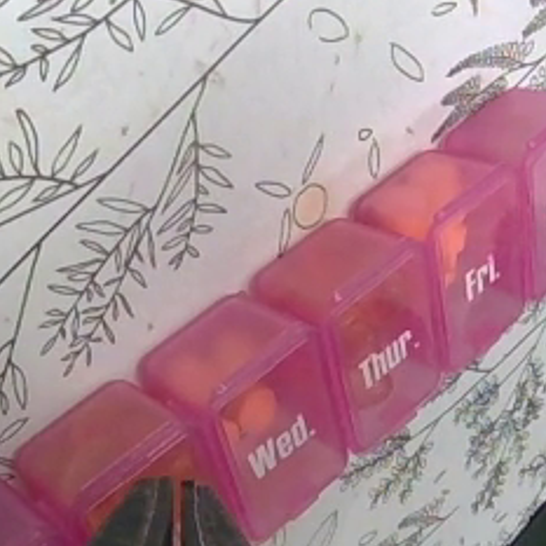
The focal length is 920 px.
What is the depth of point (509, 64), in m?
0.202
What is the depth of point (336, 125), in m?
0.177
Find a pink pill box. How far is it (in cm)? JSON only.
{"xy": [242, 371], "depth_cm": 15.8}
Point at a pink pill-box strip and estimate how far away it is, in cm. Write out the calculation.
Location: (305, 369)
Edge pixels: (158, 347), (286, 521)
Apparent span = sqrt((286 - 158)^2 + (521 - 347)^2) = 216 px
Real span: about 4.1 cm
Depth = focal length * real span / apparent span = 920 * 4.1 / 216 = 17.5 cm
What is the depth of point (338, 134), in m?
0.177
